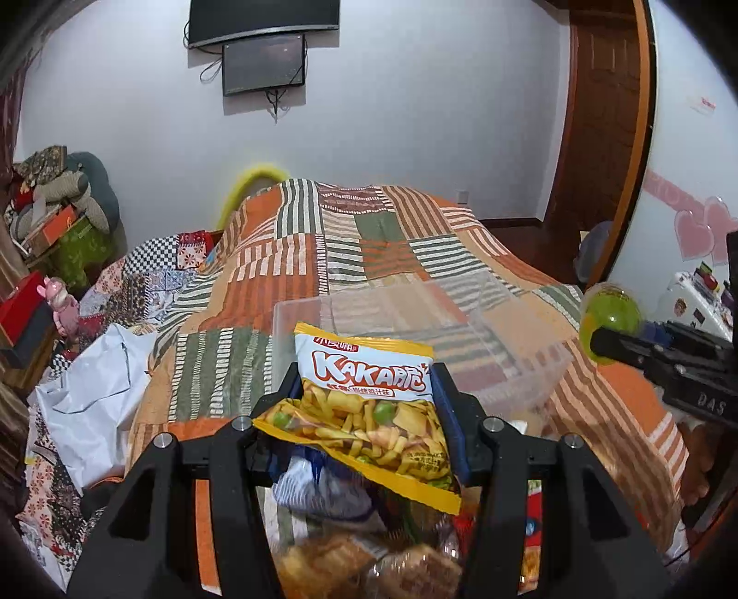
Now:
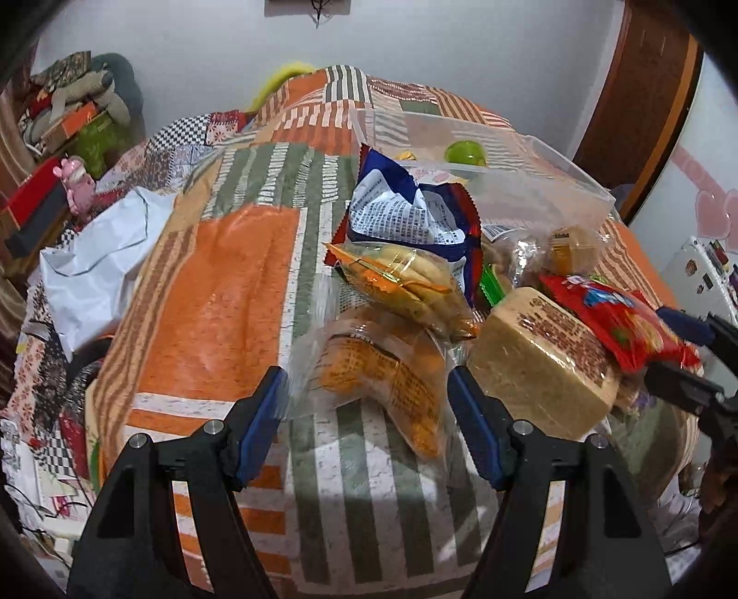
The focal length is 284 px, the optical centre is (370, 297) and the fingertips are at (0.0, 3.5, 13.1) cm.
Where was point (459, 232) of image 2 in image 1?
[366, 499]
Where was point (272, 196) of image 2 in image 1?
[222, 408]
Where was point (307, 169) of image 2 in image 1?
[250, 370]
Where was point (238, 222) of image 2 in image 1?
[197, 434]
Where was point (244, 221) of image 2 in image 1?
[202, 434]
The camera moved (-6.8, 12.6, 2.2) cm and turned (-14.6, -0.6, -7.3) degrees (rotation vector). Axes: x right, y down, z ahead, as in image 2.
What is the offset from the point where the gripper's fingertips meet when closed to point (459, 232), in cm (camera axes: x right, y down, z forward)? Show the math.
Same point in image 1: (366, 499)
Lens distortion: too large to triangulate
Estimated depth ≈ 15.9 cm
Right of the camera ≈ 5.3 cm
Down from the camera ≈ -3.8 cm
From the fingertips = (right, down, depth) − fingertips = (5.3, -3.8, 15.9) − (0.0, 3.5, 13.1) = (5.3, -7.3, 2.8) cm
Between the fingers? no
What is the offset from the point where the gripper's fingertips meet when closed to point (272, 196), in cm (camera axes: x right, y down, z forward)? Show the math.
Same point in image 1: (222, 408)
Lens distortion: too large to triangulate
Estimated depth ≈ 25.3 cm
Right of the camera ≈ -9.5 cm
Down from the camera ≈ -9.9 cm
From the fingertips = (right, down, depth) − fingertips = (-9.5, -9.9, 25.3) − (0.0, 3.5, 13.1) = (-9.5, -13.4, 12.2) cm
Between the fingers? no
